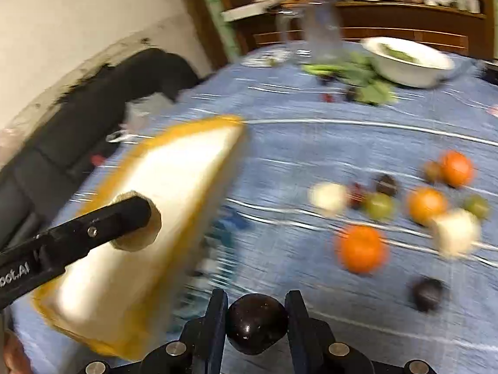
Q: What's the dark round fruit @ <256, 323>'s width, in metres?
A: about 0.027 m
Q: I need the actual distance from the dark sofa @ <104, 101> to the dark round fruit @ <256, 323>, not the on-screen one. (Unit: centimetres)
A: about 124.4 cm
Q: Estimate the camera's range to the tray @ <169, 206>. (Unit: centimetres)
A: about 30.5 cm
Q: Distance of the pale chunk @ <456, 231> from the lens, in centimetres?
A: about 15.0 cm
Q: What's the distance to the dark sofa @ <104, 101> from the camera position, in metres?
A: about 0.966 m
